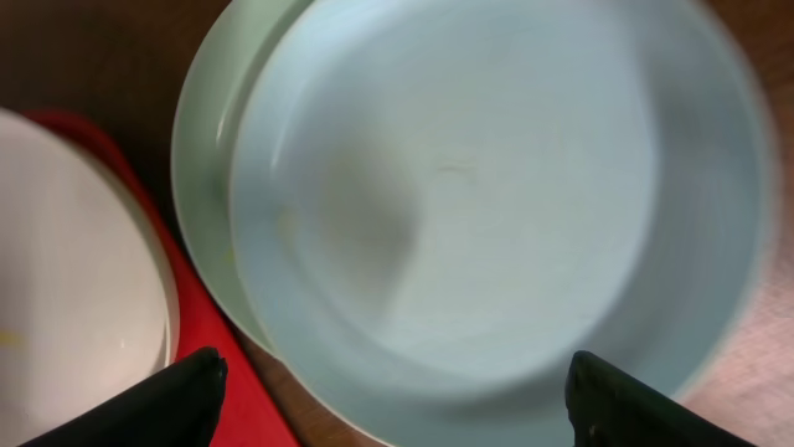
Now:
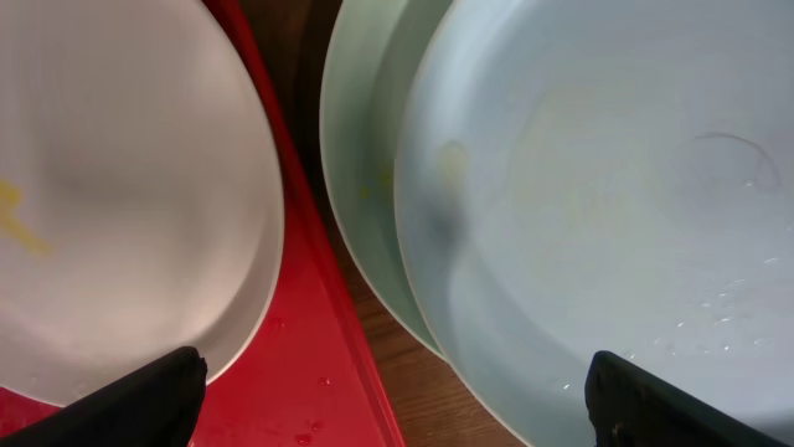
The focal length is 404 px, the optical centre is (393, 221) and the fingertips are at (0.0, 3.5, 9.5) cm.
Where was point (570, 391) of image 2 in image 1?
[401, 383]
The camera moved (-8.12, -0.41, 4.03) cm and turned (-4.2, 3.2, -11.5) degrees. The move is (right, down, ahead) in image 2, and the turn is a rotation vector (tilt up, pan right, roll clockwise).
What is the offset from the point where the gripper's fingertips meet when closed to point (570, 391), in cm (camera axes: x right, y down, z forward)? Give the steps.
Same point in image 1: (401, 383)
Lens distortion: small
Without the rotation = (401, 383) rotated by (4.2, -3.2, 11.5) degrees = (350, 346)
Parallax in x = 350 - 570 = -220 px
Pixels from centre = 350 - 393 = -43 px
Depth = (focal length * move right - pixels from centre * move ahead) / parallax = (404 * (-8.12) - (-43) * 4.03) / (-220) = (-3280.48 - (-173.29)) / (-220) = -3107.19 / (-220) = 14.1 cm
Right of the camera = (x - centre x) * depth / focal length = (570 - 393) * 14.1 / 404 = 6.2 cm
Down from the camera = (y - centre y) * depth / focal length = (391 - 221) * 14.1 / 404 = 5.9 cm
From the fingertips = (right, down, depth) - fingertips = (6.2, 5.9, 14.1) - (0.0, 3.5, 9.5) = (6.2, 2.4, 4.6) cm
Between the fingers? no
